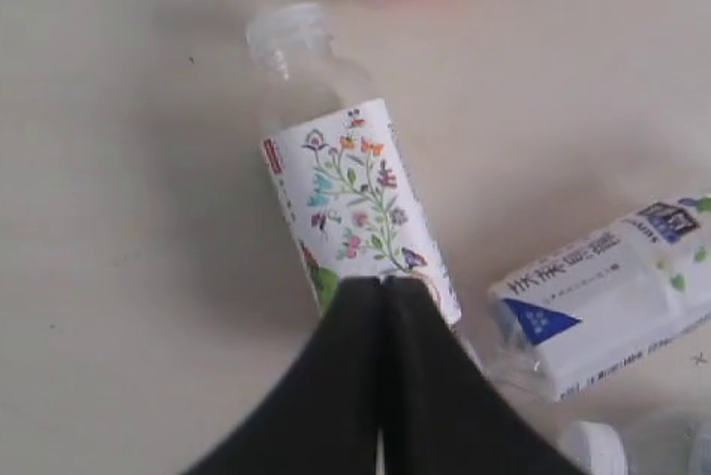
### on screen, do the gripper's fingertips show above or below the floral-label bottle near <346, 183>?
below

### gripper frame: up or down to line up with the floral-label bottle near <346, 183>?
down

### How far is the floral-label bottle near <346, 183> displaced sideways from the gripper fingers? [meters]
0.018 m to the left

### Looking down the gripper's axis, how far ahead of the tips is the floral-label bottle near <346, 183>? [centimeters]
~20.2 cm

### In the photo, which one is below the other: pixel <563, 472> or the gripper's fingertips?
pixel <563, 472>

